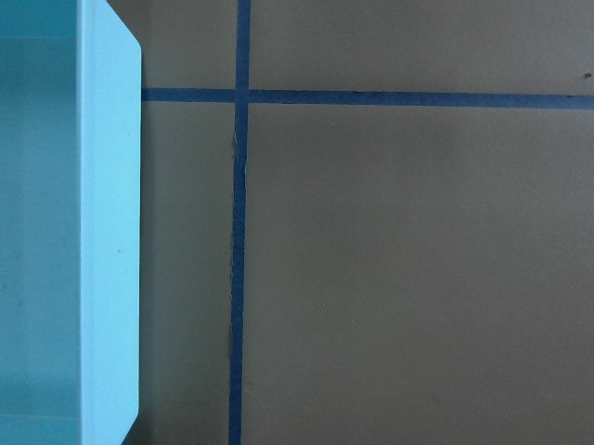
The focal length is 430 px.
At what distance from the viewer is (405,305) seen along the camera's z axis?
0.34 metres

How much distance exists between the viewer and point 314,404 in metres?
0.35

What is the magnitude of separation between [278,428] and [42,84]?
33.0 cm

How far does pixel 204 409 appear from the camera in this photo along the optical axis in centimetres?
34.8

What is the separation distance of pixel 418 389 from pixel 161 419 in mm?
210

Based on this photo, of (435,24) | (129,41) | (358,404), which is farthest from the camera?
(358,404)

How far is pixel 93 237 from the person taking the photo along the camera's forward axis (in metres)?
0.24

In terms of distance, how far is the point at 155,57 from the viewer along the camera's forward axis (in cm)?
33.0

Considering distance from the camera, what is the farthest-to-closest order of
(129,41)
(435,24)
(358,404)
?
(358,404) > (435,24) > (129,41)

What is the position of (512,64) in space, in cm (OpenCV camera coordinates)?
(16.3, -11.9, 32.5)

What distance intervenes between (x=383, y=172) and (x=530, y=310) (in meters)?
0.16

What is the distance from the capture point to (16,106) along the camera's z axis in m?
0.33

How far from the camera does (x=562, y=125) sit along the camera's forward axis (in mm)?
328

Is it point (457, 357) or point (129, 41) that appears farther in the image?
point (457, 357)

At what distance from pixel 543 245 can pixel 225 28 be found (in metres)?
0.30

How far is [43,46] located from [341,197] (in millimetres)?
257

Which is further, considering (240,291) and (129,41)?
(240,291)

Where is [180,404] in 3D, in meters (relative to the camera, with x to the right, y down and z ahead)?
(-0.096, 0.149, 0.349)

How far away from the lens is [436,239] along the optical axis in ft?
1.10

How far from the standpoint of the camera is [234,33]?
1.077 feet

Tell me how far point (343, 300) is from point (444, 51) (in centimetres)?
20.7

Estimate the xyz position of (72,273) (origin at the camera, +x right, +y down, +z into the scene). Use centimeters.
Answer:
(-17.9, 4.1, 34.0)

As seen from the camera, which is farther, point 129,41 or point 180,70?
point 180,70
